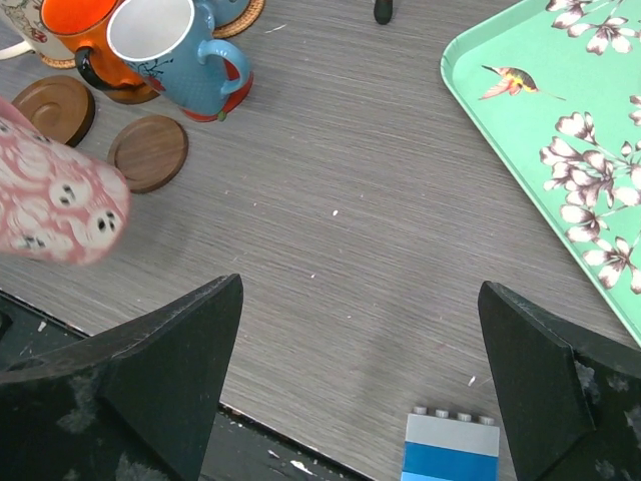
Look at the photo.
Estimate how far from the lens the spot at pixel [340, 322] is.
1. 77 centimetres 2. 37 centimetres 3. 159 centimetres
2. 37 centimetres

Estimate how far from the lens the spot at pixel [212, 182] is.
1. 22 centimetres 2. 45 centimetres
2. 45 centimetres

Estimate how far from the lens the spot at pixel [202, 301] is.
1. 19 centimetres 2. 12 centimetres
2. 12 centimetres

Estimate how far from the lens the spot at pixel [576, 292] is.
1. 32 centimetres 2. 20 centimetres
1. 32 centimetres

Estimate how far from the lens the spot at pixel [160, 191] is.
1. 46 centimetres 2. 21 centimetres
1. 46 centimetres

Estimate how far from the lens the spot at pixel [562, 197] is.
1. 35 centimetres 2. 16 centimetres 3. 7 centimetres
1. 35 centimetres

